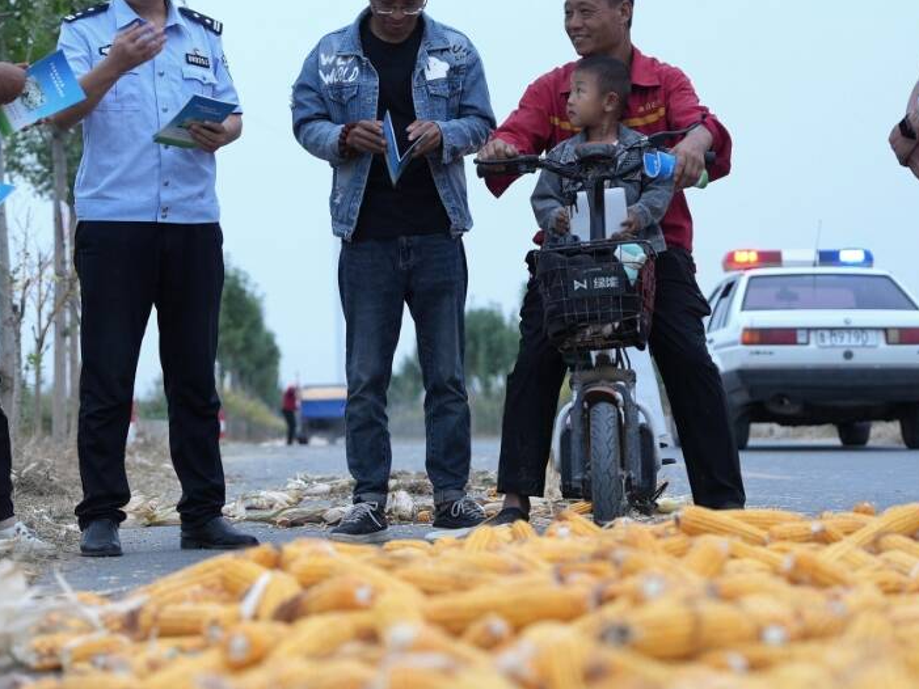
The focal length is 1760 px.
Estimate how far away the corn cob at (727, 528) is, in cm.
503.9
